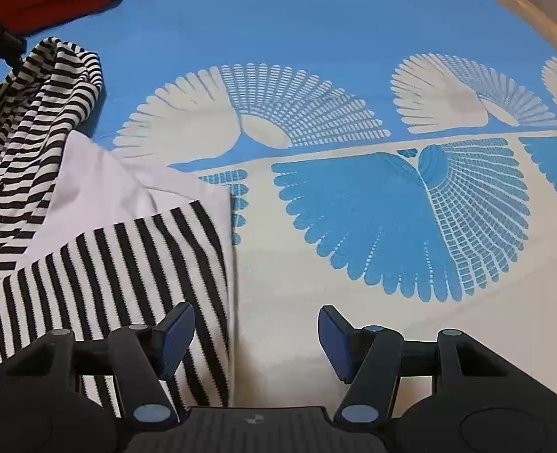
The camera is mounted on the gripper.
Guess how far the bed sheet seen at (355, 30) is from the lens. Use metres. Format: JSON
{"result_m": 0.422}
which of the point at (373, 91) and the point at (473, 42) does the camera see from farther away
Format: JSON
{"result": "point at (473, 42)"}
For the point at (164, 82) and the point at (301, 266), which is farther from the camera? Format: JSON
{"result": "point at (164, 82)"}
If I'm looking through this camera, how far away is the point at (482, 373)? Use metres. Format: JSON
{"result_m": 0.070}
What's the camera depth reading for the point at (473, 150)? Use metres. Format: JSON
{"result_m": 0.313}
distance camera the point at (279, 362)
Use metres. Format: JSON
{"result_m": 0.215}
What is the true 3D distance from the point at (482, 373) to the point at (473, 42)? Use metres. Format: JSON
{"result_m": 0.545}
